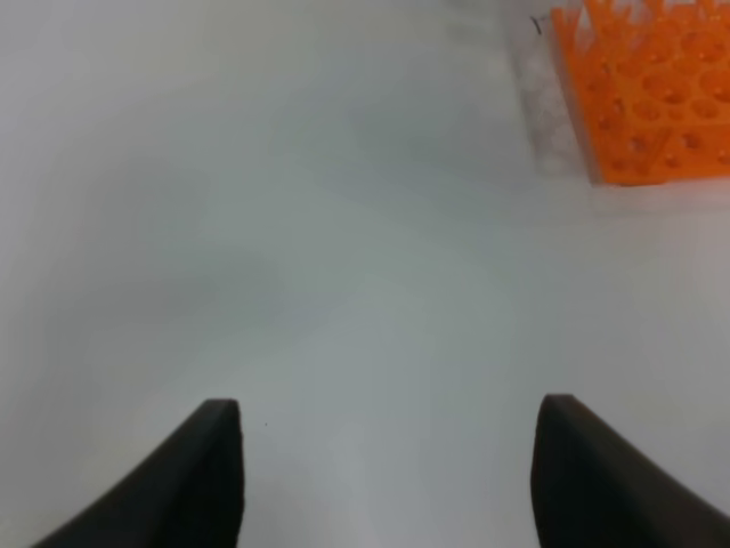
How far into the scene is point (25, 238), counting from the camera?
Looks like 0.436 metres.
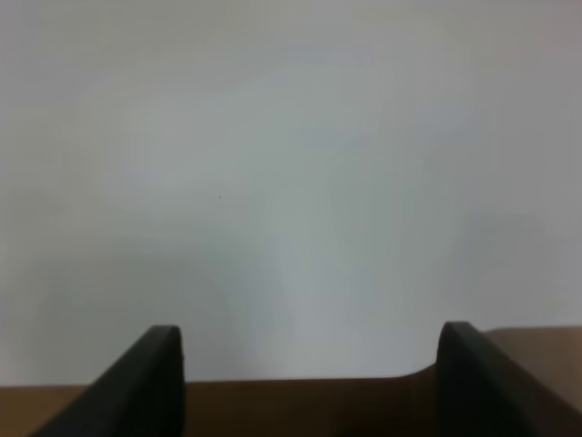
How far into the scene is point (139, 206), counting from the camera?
Looks like 0.334 metres.
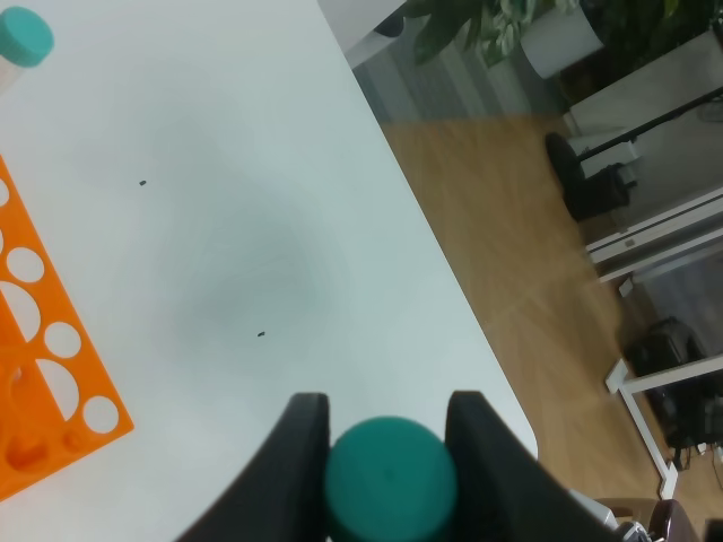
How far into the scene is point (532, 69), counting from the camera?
Looks like 3.943 metres.
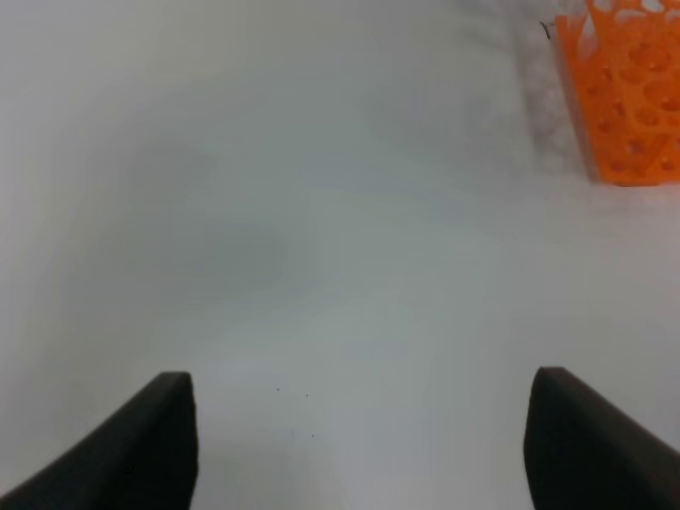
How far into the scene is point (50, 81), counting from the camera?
Looks like 0.507 metres.
